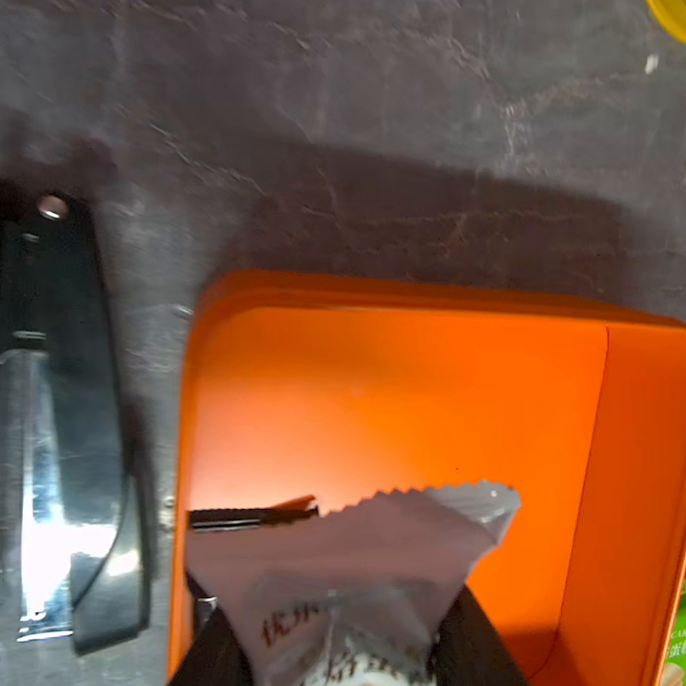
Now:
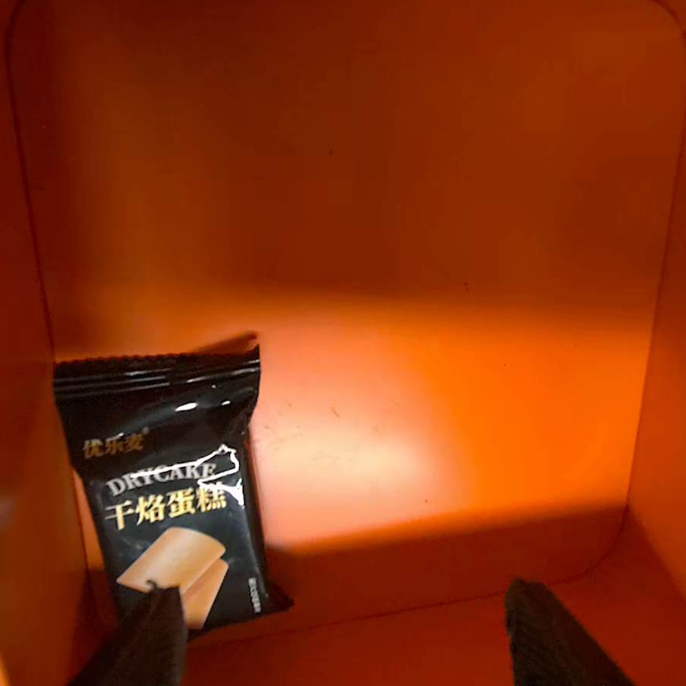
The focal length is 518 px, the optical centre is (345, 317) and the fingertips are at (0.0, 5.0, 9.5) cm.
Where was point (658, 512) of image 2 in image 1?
[576, 637]
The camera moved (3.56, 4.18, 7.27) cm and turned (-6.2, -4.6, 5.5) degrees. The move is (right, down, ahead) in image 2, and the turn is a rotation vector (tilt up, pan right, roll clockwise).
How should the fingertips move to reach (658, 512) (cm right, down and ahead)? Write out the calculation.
In image 1: (576, 637)
Lens distortion: small, but non-square pixels can throw off triangulation
Depth by eye ~ 17.7 cm
Right of the camera ~ 10.7 cm
Down from the camera ~ 6.2 cm
Offset = (right, down, depth) - fingertips = (10.7, 6.2, 17.7) - (0.0, 5.0, 9.5) = (10.7, 1.2, 8.2) cm
Between the fingers? no
